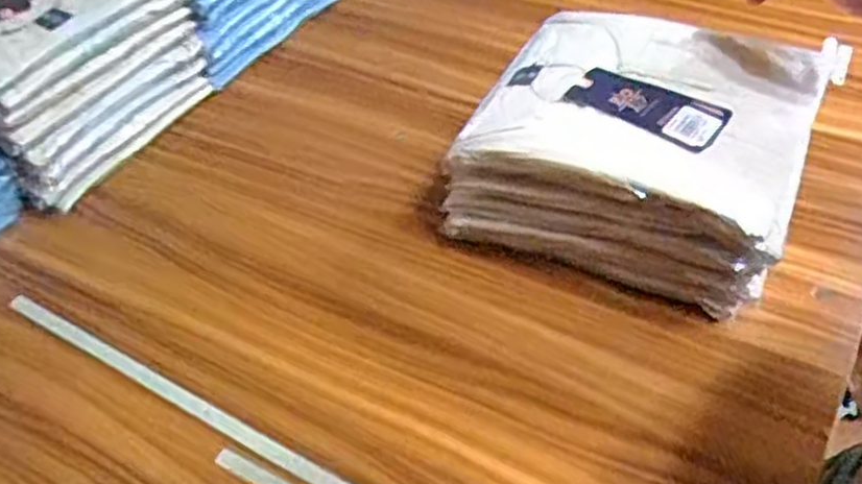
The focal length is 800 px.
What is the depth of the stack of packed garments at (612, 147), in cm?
67.2
